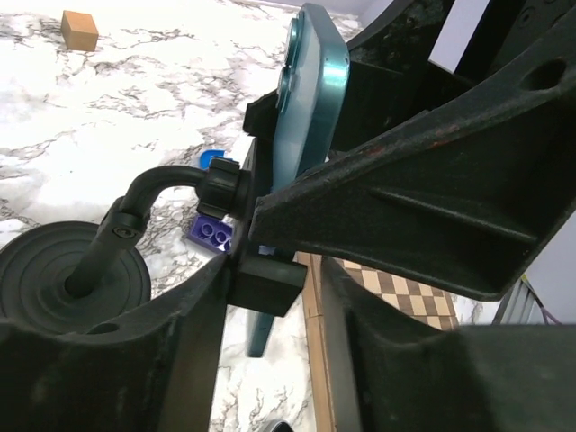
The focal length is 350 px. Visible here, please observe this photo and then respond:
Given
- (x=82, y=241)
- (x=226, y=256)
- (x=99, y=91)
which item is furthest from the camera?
(x=99, y=91)

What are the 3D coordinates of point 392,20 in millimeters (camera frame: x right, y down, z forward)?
(43, -83, 146)

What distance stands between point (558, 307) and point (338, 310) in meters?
0.961

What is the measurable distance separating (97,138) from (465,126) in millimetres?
343

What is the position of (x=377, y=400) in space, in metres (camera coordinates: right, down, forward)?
(0.015, 0.031, 0.061)

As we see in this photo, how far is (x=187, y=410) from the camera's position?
0.296 feet

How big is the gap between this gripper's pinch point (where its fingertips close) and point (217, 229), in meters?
0.228

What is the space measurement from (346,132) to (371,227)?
83mm

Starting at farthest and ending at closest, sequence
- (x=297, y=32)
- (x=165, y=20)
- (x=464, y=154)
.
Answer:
(x=165, y=20)
(x=297, y=32)
(x=464, y=154)

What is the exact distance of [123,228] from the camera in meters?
0.164

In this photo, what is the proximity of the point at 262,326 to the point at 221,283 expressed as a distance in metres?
0.030

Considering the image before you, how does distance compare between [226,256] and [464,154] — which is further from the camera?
[226,256]

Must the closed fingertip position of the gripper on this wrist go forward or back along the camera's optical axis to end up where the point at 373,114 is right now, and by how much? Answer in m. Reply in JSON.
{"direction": "forward", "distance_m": 0.019}

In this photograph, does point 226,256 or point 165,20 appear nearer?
point 226,256

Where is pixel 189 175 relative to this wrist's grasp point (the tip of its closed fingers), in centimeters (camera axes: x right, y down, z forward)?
(-3.6, -3.8, 0.0)

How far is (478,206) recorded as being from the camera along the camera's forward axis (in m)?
0.099

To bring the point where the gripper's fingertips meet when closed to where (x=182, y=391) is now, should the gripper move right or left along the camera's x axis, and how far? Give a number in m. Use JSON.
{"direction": "left", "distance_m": 0.020}

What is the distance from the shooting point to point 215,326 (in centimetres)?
12.2

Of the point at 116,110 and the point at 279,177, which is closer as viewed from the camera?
the point at 279,177

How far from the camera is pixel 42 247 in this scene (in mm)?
259

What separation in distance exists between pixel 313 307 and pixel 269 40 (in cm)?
43.9

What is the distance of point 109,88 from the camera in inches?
14.24

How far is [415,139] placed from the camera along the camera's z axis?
86mm

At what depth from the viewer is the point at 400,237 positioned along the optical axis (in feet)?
0.348

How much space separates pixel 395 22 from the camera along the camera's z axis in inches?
5.77

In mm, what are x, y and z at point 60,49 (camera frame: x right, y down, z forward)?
(-228, -169, 346)

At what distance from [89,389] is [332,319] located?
0.074m
